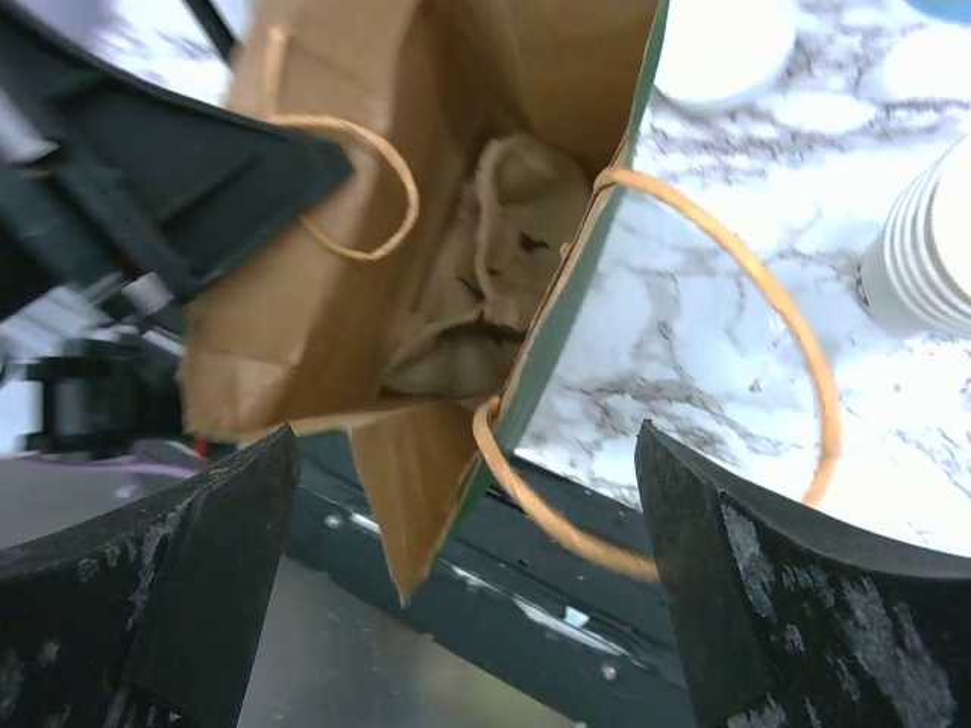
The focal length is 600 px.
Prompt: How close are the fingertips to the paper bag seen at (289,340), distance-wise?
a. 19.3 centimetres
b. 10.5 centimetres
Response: b. 10.5 centimetres

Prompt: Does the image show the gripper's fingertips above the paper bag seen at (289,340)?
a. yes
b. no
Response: b. no

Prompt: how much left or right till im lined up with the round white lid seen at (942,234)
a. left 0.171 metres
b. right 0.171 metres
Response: b. right 0.171 metres

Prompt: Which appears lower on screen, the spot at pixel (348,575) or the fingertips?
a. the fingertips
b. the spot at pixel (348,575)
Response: b. the spot at pixel (348,575)

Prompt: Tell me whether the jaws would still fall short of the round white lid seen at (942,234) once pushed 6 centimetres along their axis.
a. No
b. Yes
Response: b. Yes

